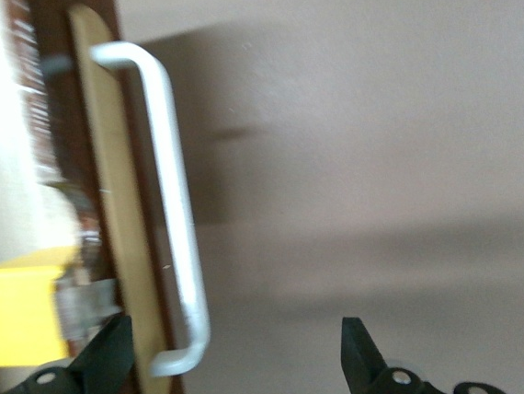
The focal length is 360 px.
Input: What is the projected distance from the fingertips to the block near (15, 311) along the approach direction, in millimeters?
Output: 7
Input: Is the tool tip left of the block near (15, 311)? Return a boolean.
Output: false
